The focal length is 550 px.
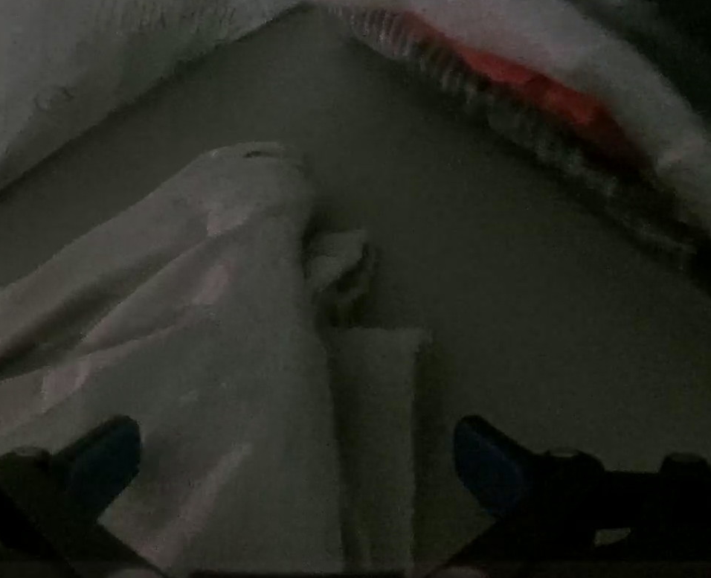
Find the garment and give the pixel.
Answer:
(172, 336)

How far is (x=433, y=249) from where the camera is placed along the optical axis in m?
0.25

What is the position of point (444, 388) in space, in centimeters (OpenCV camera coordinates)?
(3.4, 3.8, 20.6)

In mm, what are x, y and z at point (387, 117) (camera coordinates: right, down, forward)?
(20, -101, 317)

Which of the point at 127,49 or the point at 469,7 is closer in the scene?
the point at 469,7

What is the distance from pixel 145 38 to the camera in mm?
372

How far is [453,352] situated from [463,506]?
0.247ft

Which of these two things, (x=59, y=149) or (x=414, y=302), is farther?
(x=59, y=149)

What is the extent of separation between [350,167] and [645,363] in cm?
18.8

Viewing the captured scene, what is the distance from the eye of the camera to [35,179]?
0.45 m

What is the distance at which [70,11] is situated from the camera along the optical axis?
0.34 m

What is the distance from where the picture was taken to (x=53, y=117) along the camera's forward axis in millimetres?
399

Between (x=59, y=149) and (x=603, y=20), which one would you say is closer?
(x=603, y=20)

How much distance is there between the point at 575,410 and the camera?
0.19m

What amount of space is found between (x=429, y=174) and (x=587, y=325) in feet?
0.39

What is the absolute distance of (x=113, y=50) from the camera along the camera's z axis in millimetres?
371

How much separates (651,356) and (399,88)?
0.22 m

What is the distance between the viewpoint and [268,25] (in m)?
0.43
